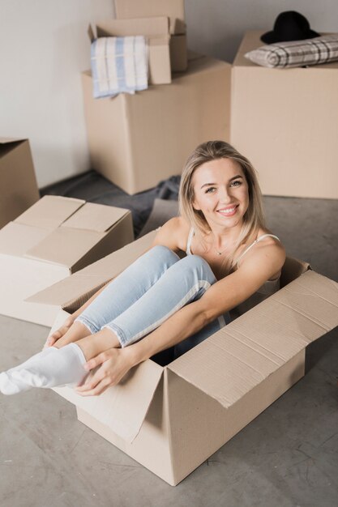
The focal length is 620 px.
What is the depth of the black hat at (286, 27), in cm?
271.1
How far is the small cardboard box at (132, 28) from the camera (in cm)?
270.5
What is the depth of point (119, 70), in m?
2.652
